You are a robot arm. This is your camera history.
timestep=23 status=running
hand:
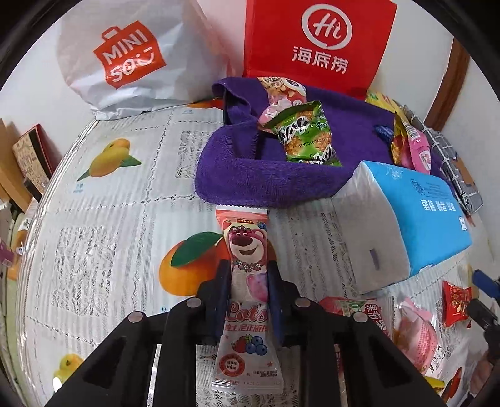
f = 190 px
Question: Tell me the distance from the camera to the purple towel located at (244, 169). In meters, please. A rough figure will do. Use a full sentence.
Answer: The z-distance from the camera to the purple towel located at (244, 169) is 0.13 m.

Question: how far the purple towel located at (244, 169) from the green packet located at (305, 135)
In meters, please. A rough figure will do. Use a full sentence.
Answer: The distance of the purple towel located at (244, 169) from the green packet located at (305, 135) is about 0.07 m.

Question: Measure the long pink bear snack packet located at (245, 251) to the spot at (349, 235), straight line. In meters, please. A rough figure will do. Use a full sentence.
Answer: The segment joining the long pink bear snack packet located at (245, 251) and the spot at (349, 235) has a length of 0.09 m.

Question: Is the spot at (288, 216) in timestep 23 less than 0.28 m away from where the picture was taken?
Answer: yes

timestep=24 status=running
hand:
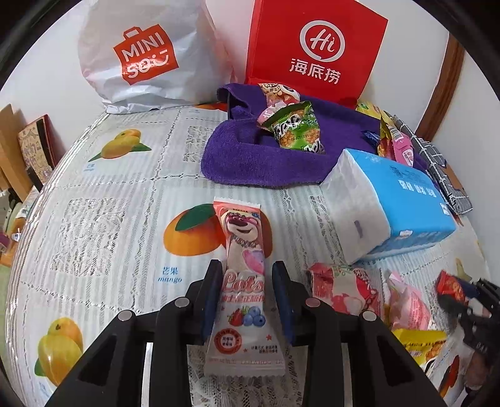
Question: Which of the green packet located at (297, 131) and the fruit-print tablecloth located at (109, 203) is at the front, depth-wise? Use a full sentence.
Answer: Weighing the green packet located at (297, 131) against the fruit-print tablecloth located at (109, 203) for camera distance, the nearer is the fruit-print tablecloth.

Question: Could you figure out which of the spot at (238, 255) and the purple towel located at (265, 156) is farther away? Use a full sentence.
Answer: From the camera's viewpoint, the farther of the spot at (238, 255) and the purple towel located at (265, 156) is the purple towel located at (265, 156).

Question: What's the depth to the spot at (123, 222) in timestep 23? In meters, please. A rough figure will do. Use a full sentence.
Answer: The camera sees the spot at (123, 222) in timestep 23 at a depth of 0.14 m.

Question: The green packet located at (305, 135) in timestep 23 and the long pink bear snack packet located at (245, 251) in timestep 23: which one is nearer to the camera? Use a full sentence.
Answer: When the green packet located at (305, 135) in timestep 23 and the long pink bear snack packet located at (245, 251) in timestep 23 are compared by distance to the camera, the closer is the long pink bear snack packet.

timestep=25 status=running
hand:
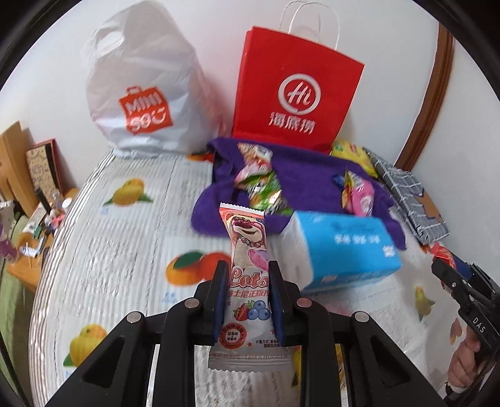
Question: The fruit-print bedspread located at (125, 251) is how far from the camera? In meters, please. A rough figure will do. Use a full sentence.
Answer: From where the picture was taken, the fruit-print bedspread located at (125, 251) is about 0.20 m away.

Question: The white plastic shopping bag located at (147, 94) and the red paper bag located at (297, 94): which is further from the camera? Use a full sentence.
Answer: Between the red paper bag located at (297, 94) and the white plastic shopping bag located at (147, 94), the one that lies farther from the camera is the red paper bag.

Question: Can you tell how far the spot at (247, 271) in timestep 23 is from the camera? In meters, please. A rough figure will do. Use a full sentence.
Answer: The depth of the spot at (247, 271) in timestep 23 is 0.10 m.

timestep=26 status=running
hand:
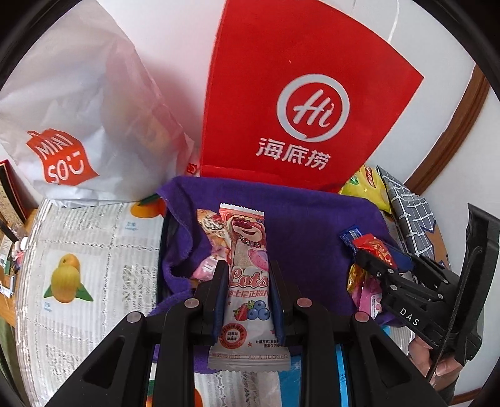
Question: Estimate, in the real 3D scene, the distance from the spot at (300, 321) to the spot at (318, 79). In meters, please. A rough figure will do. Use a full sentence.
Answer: Measured in 3D, the distance from the spot at (300, 321) to the spot at (318, 79) is 0.20 m.

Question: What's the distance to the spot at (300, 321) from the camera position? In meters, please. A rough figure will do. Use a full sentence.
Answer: Looking through the camera, the spot at (300, 321) is about 0.07 m away.

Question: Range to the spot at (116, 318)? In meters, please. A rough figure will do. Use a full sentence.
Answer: The range from the camera to the spot at (116, 318) is 0.15 m.

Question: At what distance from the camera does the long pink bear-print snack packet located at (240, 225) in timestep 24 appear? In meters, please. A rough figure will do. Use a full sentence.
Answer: In camera coordinates, the long pink bear-print snack packet located at (240, 225) in timestep 24 has a depth of 0.12 m.

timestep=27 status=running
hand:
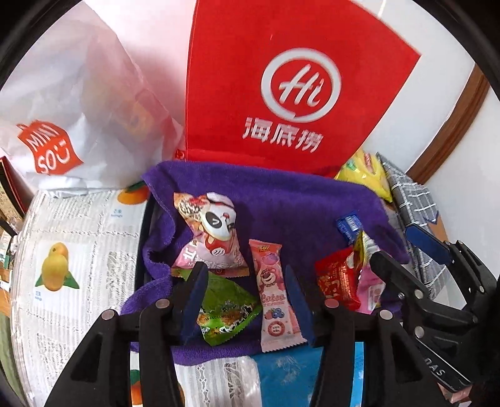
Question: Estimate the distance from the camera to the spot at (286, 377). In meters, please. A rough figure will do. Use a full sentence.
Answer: The distance from the camera to the spot at (286, 377) comes out to 0.11 m.

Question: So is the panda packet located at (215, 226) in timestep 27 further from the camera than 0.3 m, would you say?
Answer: no

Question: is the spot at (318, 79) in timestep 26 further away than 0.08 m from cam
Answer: yes

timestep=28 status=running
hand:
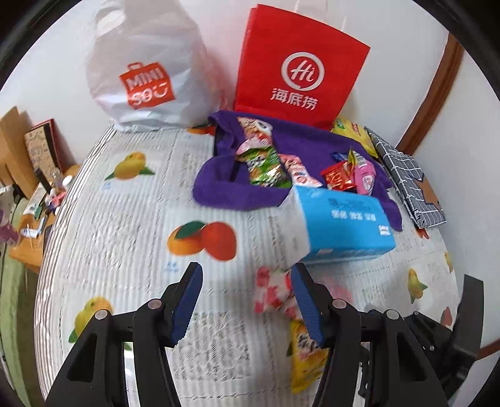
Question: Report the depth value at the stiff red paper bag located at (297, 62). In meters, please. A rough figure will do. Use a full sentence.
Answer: Relative to the camera, the stiff red paper bag located at (297, 62) sits at a depth of 0.26 m.

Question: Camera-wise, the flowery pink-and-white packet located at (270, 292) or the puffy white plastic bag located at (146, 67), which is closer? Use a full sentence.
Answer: Of the flowery pink-and-white packet located at (270, 292) and the puffy white plastic bag located at (146, 67), the lower depth value goes to the flowery pink-and-white packet.

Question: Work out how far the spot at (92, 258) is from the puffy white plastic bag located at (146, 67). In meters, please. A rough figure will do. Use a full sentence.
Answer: The spot at (92, 258) and the puffy white plastic bag located at (146, 67) sit about 0.29 m from each other.

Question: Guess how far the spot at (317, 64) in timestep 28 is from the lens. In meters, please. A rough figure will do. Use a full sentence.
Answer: The spot at (317, 64) in timestep 28 sits 0.26 m from the camera.

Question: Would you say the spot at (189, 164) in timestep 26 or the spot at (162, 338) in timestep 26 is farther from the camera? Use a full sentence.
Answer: Comparing how far the spot at (189, 164) in timestep 26 and the spot at (162, 338) in timestep 26 are from the camera, the farther is the spot at (189, 164) in timestep 26.

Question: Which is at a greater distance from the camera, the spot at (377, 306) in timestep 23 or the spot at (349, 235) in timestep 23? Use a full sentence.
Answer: Given the spot at (377, 306) in timestep 23 and the spot at (349, 235) in timestep 23, the farther one from the lens is the spot at (349, 235) in timestep 23.

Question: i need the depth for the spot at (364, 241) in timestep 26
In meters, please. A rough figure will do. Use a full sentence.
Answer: By my estimate, the spot at (364, 241) in timestep 26 is 0.19 m from the camera.

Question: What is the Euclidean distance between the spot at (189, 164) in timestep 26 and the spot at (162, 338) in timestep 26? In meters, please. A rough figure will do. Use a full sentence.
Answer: The segment joining the spot at (189, 164) in timestep 26 and the spot at (162, 338) in timestep 26 has a length of 0.26 m.

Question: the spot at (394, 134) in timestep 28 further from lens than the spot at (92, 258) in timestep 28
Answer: yes

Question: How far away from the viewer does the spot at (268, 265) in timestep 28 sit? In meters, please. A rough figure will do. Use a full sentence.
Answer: The depth of the spot at (268, 265) in timestep 28 is 0.22 m.

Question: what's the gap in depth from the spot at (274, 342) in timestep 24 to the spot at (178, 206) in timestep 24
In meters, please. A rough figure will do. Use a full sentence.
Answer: The distance from the camera to the spot at (178, 206) in timestep 24 exceeds that to the spot at (274, 342) in timestep 24 by 0.07 m.

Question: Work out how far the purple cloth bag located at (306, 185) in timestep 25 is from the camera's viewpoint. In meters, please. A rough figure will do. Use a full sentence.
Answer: The purple cloth bag located at (306, 185) in timestep 25 lies at roughly 0.35 m from the camera.

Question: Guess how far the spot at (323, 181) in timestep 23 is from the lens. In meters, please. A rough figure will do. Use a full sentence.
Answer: The spot at (323, 181) in timestep 23 lies at roughly 0.14 m from the camera.

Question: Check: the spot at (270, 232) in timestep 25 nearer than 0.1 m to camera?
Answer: no

